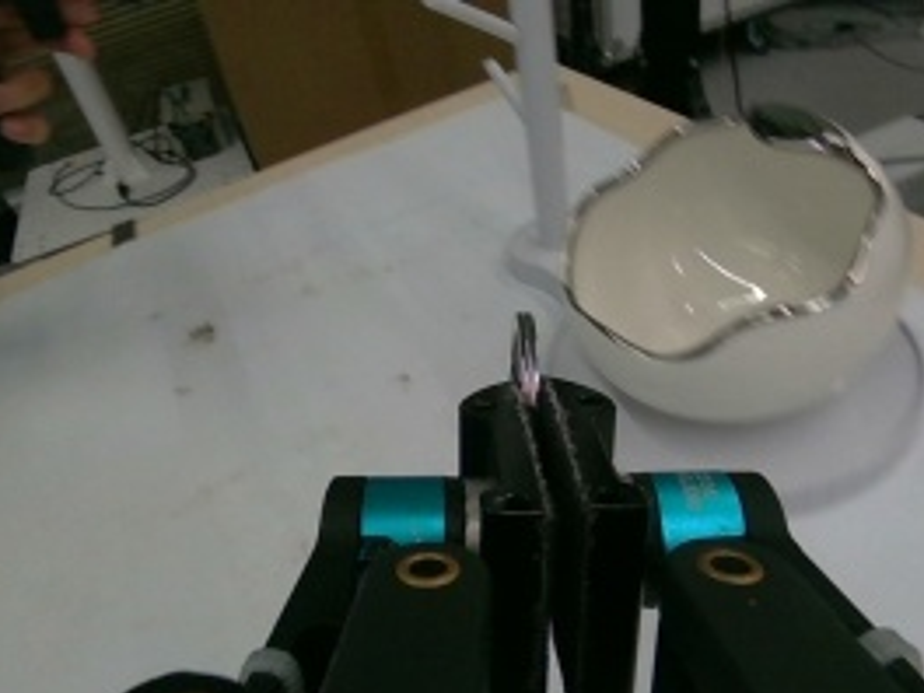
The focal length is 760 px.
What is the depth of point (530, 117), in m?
0.403
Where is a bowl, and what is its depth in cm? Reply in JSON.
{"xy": [736, 250], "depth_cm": 35.3}
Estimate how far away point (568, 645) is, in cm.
9.0
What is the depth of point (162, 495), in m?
0.388
